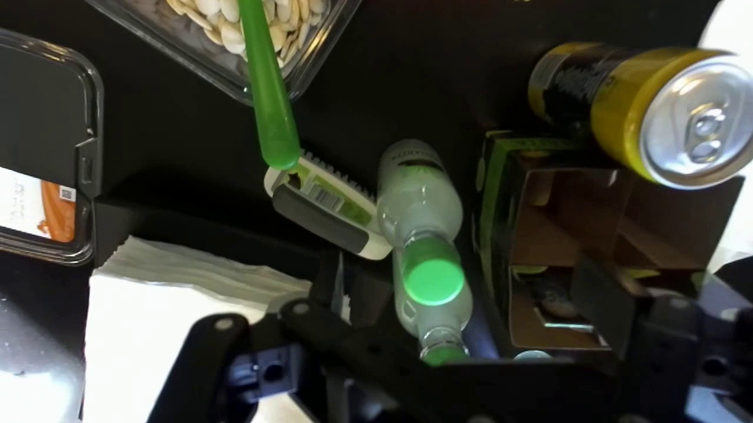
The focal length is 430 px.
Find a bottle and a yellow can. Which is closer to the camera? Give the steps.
Bottle: at (419, 207), depth ≈ 22.6 cm
Yellow can: at (660, 100), depth ≈ 17.3 cm
Depths: 17.3 < 22.6
Answer: yellow can
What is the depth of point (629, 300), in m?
0.126
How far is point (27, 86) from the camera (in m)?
0.305
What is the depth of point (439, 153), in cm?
32.8
